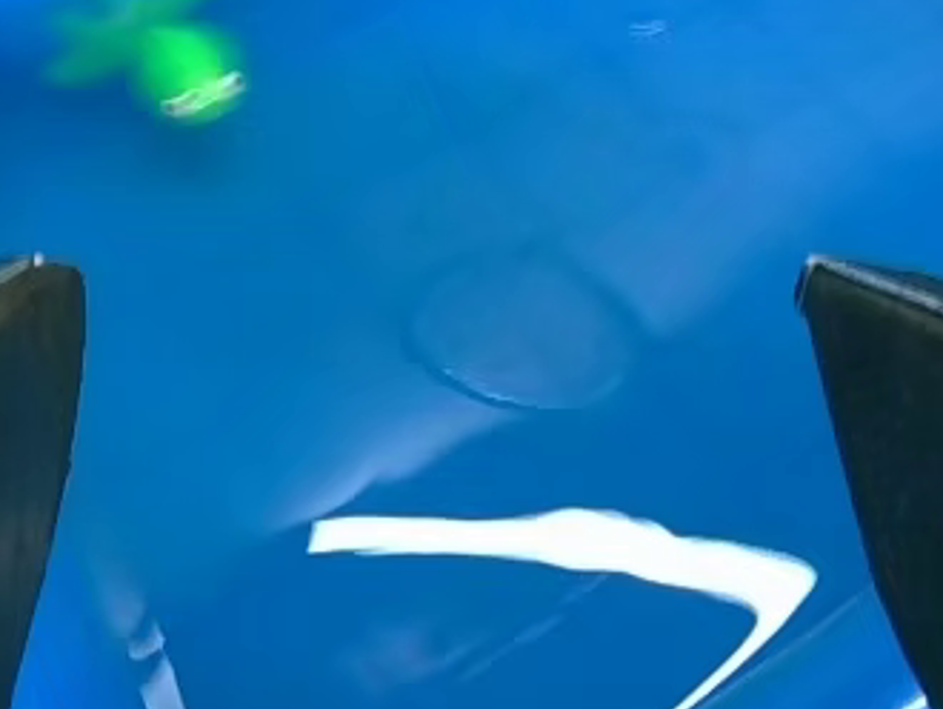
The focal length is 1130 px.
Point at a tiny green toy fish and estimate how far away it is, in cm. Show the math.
Pixel: (150, 38)
Edges: (74, 10), (237, 62)
Apparent size = sqrt((237 - 74)**2 + (62 - 10)**2) = 171 px
True size ~ 3.2 cm
Depth = focal length * true size / apparent size = 1130 * 3.2 / 171 = 21.1 cm
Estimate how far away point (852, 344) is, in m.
0.093
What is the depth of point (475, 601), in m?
0.164
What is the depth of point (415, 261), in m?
0.194
